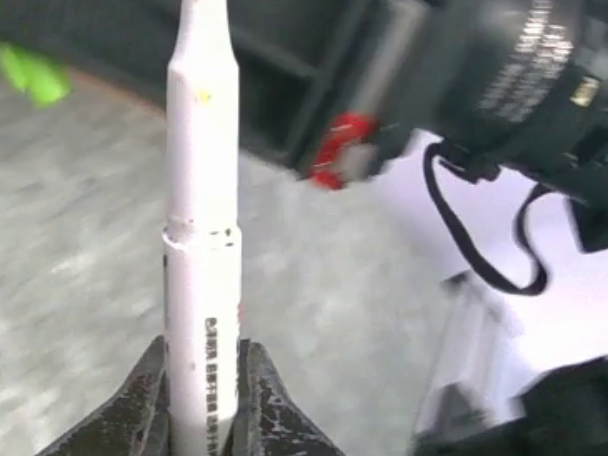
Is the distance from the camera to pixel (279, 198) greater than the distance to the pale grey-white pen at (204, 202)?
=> yes
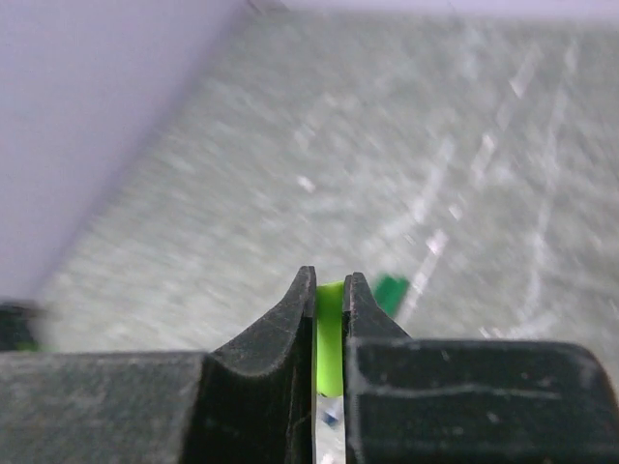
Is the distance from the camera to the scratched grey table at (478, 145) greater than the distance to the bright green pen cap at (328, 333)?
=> yes
